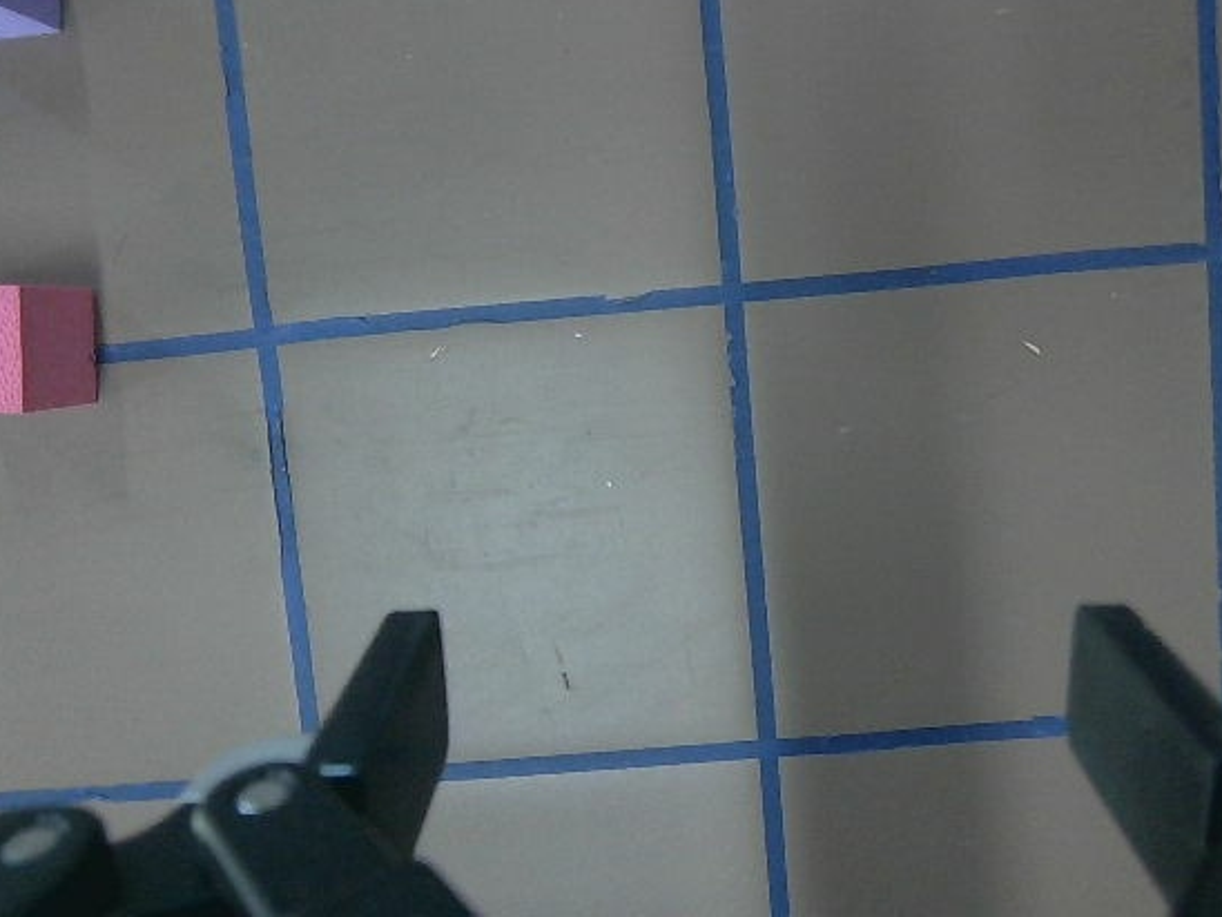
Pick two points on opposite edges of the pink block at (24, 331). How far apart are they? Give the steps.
True size ≈ 5.8 cm
Edge pixels: (24, 286), (24, 411)
Size in the image = 411 − 286 = 125 px
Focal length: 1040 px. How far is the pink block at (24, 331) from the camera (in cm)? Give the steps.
Depth = focal length × true size ÷ size in the image = 1040 × 5.8 ÷ 125 = 48.3 cm
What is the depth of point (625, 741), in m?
0.545
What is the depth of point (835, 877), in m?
0.549
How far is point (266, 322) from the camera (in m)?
0.530
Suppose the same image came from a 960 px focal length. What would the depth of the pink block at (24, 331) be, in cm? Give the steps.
Depth = focal length × true size ÷ size in the image = 960 × 5.8 ÷ 125 = 44.5 cm
